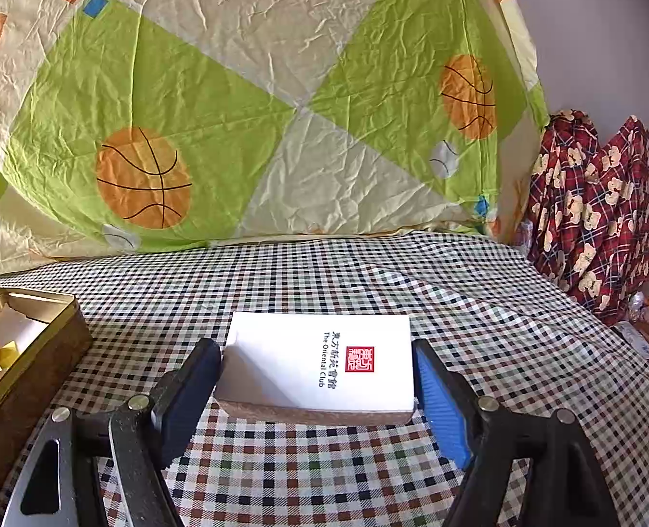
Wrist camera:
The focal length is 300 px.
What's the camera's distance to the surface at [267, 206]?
I'd estimate 427mm.

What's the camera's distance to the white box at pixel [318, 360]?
I'd estimate 106mm.

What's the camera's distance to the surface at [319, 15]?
I'd estimate 320mm.

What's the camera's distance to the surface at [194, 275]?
I'd estimate 369mm.

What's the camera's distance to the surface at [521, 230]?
I'd estimate 569mm.

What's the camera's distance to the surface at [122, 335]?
I'd estimate 246mm.

